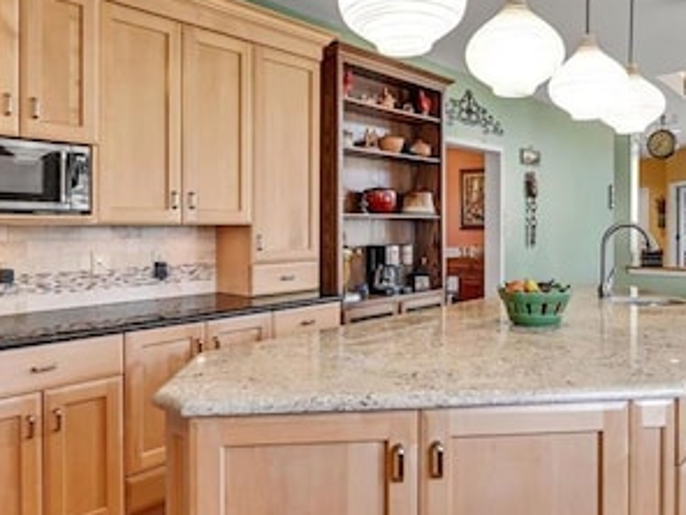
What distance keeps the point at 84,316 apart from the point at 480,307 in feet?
5.49

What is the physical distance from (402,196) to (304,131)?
1.11m

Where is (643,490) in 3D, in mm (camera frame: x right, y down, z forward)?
(705, 542, 1502)

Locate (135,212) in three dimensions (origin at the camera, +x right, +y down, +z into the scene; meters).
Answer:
(-0.90, -0.21, 3.11)

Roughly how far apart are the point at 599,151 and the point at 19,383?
6.24 meters

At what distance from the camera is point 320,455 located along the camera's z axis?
1477mm

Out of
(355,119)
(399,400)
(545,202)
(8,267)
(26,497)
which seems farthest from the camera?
(545,202)

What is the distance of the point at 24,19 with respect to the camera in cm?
269

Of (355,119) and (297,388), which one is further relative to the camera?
(355,119)

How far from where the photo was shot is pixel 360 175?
4509 mm

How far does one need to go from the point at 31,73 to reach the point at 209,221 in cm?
103

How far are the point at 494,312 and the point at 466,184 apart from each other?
165 inches

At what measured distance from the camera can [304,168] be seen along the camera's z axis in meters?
3.84

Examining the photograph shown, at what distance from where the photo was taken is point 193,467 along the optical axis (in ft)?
4.84

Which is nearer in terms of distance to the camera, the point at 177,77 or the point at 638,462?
the point at 638,462

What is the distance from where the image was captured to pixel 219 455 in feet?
4.84

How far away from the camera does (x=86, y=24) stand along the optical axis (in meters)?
2.86

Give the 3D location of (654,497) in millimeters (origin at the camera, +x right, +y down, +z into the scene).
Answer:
(738, 564, 1512)

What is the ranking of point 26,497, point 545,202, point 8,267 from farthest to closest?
1. point 545,202
2. point 8,267
3. point 26,497

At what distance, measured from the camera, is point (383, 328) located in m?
2.30

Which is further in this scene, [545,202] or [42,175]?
[545,202]

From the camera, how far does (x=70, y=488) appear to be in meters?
2.65

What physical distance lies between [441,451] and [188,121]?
231 cm
